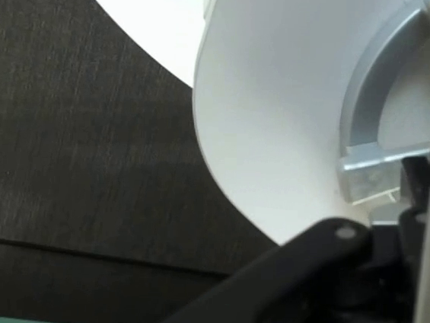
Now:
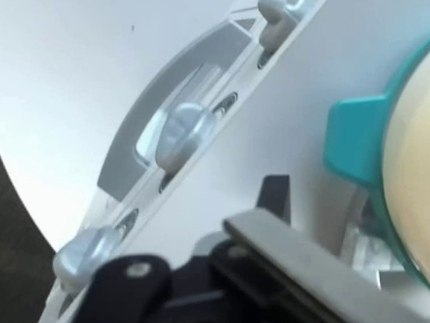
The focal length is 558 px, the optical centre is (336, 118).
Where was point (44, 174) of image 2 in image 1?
[147, 8]
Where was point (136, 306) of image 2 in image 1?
on the gripper
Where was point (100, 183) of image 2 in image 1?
out of view
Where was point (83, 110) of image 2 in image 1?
out of view
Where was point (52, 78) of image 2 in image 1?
out of view
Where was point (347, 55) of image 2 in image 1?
out of view
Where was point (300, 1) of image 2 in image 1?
out of view
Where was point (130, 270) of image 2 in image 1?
on the gripper
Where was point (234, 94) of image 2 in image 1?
out of view
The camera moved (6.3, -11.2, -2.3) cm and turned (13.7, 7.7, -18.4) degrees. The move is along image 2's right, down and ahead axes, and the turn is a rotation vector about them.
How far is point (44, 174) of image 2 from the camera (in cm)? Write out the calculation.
In image 1: (147, 8)
Lens distortion: small
Corrected for the turn = (147, 8) rotated by (-13.7, -7.7, 18.4) degrees = (92, 72)
Disparity in y = 72 − 174 = -102 px
Pixels from centre = 72 − 118 = -46 px
Depth = (focal length × move down − pixels from centre × move ahead) / disparity = (558 × (-11.2) − (-46) × (-2.3)) / (-102) = (-6249.6 − 105.8) / (-102) = -6355.4 / (-102) = 62.3 cm
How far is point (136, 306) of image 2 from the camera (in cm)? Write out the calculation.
In image 1: it moves with the camera, so can't triangulate
Estimated depth ≈ 9.2 cm
